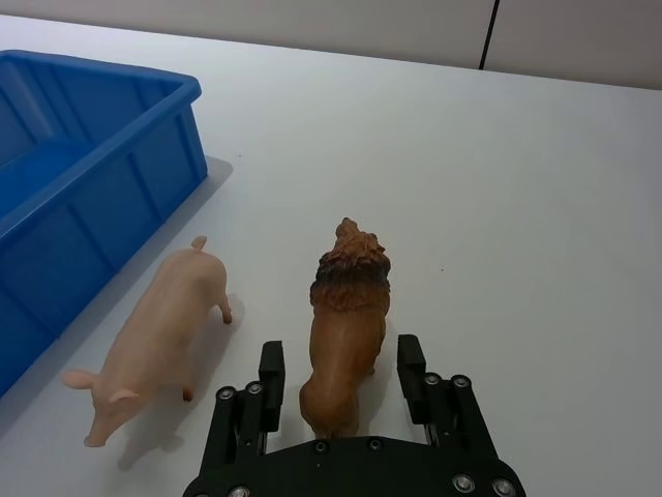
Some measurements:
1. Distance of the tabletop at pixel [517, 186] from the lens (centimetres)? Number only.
28.9
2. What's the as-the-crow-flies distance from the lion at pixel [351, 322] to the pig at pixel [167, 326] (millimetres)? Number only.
77
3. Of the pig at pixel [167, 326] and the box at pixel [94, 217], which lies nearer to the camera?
pig
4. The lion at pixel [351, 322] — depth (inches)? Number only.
6.3
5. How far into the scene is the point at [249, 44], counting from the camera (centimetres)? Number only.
49.6
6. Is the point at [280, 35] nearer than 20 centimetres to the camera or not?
no
